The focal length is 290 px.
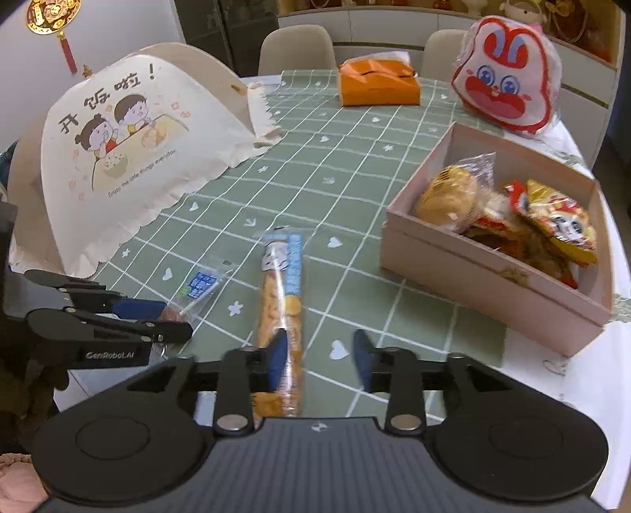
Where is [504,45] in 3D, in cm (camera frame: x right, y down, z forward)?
(31.5, -37.6, 31.6)

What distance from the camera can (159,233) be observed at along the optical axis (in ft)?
1.110

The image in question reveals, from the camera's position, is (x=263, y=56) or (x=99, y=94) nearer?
(x=99, y=94)

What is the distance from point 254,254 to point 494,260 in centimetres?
21.9

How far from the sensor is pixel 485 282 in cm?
19.4

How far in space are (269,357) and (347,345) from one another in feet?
0.440

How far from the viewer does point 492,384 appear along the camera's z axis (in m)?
0.066

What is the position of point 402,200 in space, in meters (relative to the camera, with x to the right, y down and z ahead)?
(0.067, -0.053, 0.228)

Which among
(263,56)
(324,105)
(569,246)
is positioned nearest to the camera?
(569,246)

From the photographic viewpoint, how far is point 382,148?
39.4 centimetres

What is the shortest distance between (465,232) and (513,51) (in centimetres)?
39.1

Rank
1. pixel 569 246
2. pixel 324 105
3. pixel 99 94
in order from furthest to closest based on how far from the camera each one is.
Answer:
1. pixel 324 105
2. pixel 99 94
3. pixel 569 246

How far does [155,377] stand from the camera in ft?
0.246

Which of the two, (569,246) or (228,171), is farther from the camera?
(228,171)

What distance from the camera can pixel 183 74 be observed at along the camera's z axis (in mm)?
358

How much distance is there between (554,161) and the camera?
9.51 inches

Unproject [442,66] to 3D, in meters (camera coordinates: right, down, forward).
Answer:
(0.498, -0.809, 0.908)

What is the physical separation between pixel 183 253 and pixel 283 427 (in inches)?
11.66

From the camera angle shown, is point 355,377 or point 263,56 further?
point 263,56

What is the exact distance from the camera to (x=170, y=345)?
235 mm

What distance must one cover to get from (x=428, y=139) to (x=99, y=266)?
517 millimetres

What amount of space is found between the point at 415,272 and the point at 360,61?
45.2 cm

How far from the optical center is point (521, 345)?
193 millimetres
